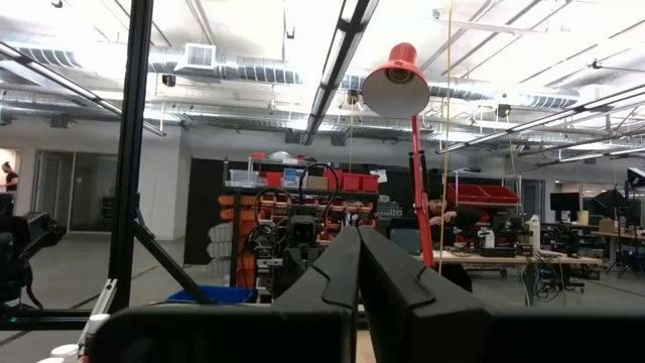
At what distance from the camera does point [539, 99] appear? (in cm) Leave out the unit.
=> 401.7
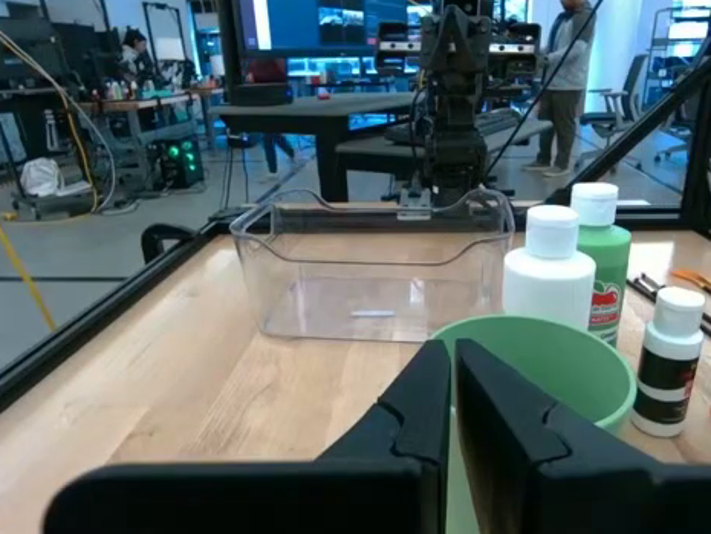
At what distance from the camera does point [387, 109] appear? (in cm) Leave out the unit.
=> 131.1
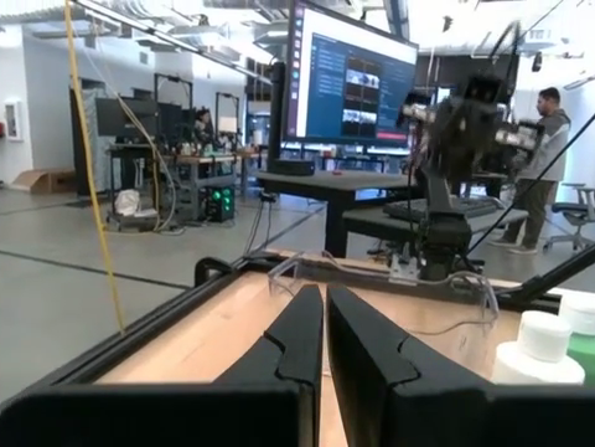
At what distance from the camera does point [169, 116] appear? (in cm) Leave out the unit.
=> 488.5
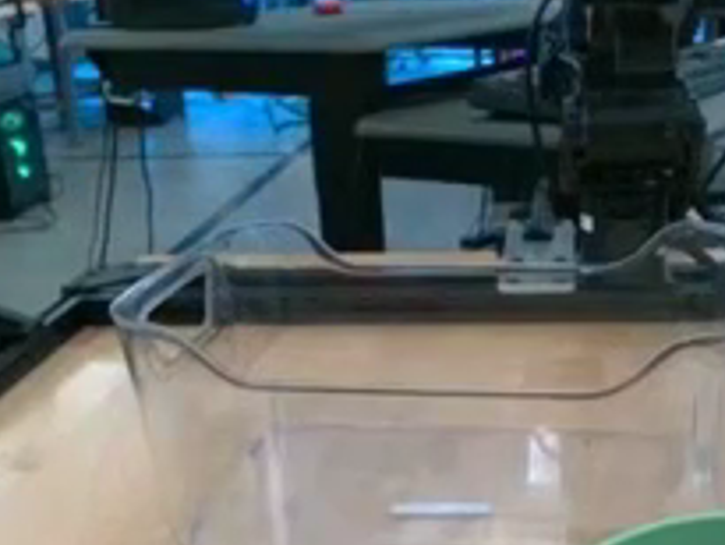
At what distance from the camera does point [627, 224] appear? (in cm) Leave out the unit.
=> 71.4
